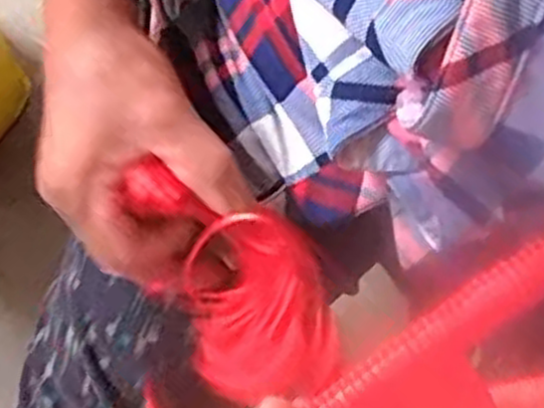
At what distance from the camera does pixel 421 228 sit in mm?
367

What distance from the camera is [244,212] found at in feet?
1.18

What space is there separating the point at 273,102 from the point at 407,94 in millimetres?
93

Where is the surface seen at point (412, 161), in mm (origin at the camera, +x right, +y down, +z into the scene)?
(60, -19, 352)

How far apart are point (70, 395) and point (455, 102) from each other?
313mm

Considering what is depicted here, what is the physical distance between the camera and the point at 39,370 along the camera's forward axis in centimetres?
49.7

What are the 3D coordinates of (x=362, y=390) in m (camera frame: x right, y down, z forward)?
(0.036, 0.076, 0.333)

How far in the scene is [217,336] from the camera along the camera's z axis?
0.40 m

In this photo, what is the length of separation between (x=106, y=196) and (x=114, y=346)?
139mm

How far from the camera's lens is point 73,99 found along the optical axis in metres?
0.36

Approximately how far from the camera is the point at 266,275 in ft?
1.23

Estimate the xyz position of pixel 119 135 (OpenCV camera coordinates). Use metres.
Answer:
(-0.068, -0.030, 0.347)

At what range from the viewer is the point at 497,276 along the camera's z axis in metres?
0.34

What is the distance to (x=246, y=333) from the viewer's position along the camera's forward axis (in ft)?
1.27

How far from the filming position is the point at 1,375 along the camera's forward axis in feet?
2.49
